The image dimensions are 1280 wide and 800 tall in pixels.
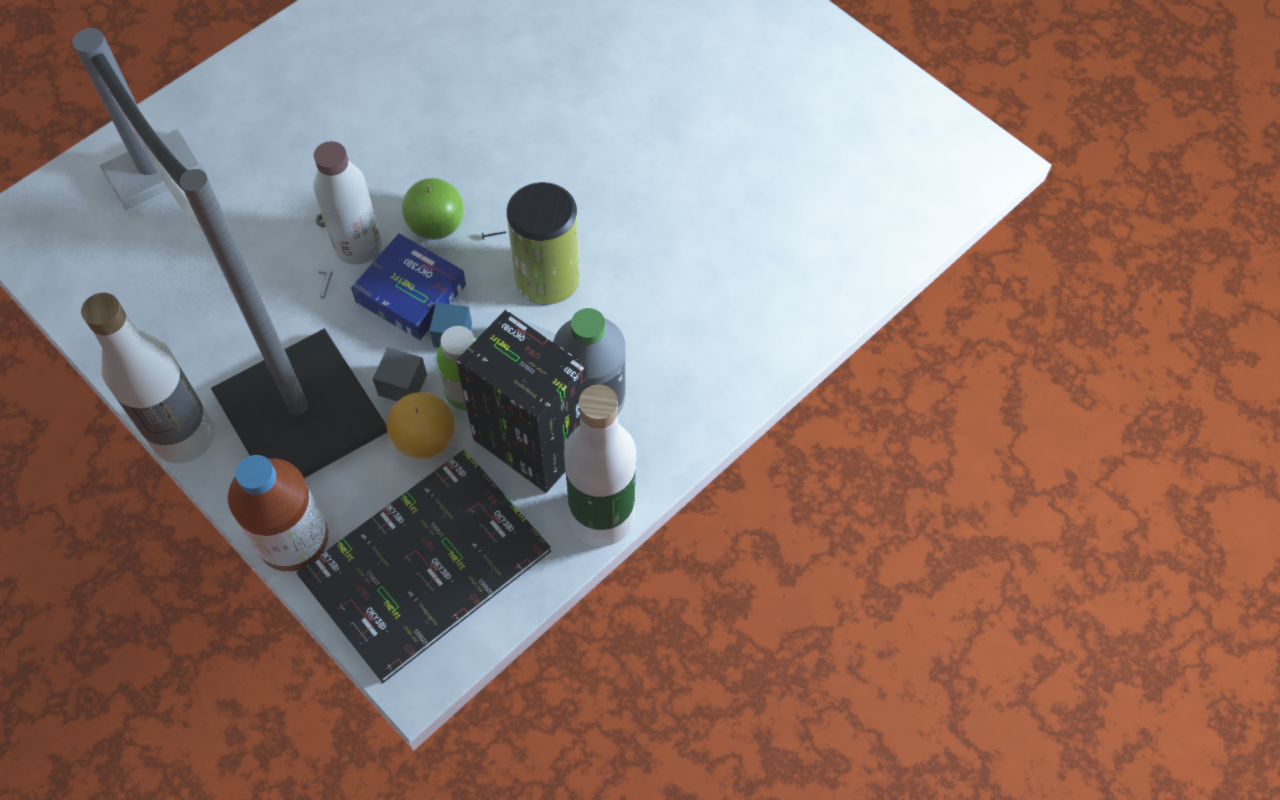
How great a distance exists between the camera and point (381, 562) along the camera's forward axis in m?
1.228

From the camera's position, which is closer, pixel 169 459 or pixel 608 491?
pixel 608 491

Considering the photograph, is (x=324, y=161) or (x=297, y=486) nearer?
(x=297, y=486)

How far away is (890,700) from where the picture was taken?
192.2 centimetres

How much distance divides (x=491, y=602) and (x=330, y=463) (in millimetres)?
207

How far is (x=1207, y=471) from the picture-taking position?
6.860ft

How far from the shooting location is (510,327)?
1173 mm

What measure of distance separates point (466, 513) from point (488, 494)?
0.027 m

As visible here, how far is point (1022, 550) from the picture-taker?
202.8 cm

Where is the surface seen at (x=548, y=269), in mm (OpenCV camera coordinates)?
(-87, -125, 1306)

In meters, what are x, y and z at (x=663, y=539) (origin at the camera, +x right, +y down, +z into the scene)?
(0.035, 0.207, 2.029)

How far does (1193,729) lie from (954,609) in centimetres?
36.1

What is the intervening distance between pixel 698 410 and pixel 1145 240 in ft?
4.200

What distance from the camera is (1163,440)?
2114 millimetres

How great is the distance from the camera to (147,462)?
2076mm

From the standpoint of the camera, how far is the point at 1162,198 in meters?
2.324

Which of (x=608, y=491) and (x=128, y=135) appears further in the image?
(x=128, y=135)
